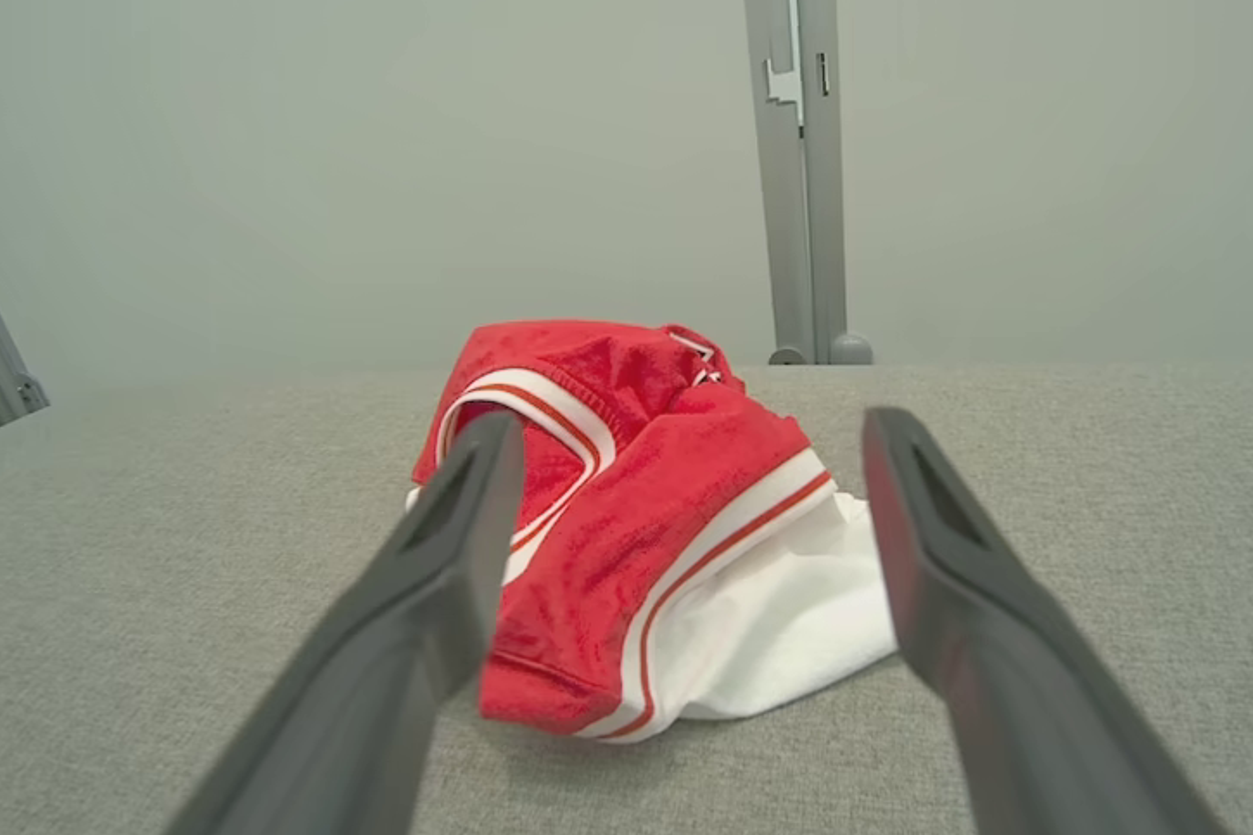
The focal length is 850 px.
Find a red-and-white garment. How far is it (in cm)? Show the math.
Pixel: (697, 585)
Edge pixels: (602, 323), (690, 716)
Span in the image = sqrt((690 - 602)^2 + (716 - 323)^2) = 403 px
Real span ≈ 13.5 cm
Distance from the camera = focal length * real span / span in the image = 850 * 13.5 / 403 = 28.5 cm
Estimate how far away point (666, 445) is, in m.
0.273
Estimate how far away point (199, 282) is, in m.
0.961
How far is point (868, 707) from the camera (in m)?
0.258
